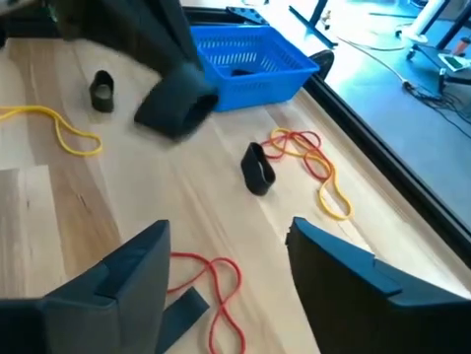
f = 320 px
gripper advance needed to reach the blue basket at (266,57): 41.0cm
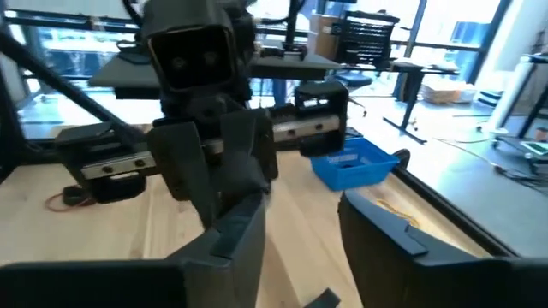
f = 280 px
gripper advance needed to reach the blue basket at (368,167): 38.5cm
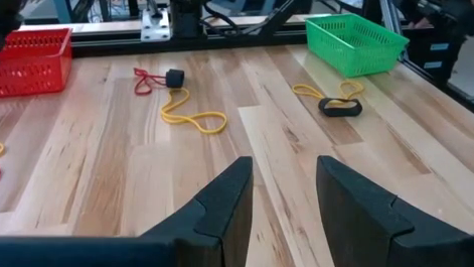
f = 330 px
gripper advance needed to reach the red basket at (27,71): 31.5cm
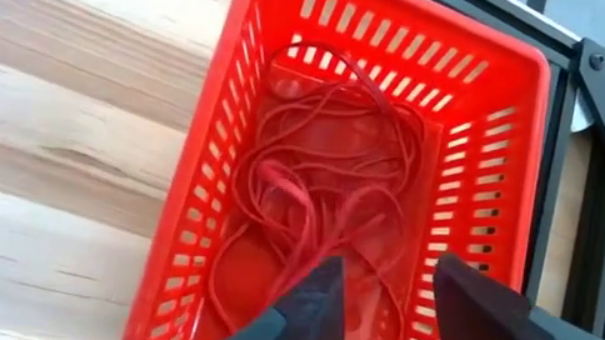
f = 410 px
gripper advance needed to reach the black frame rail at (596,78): 12.3cm
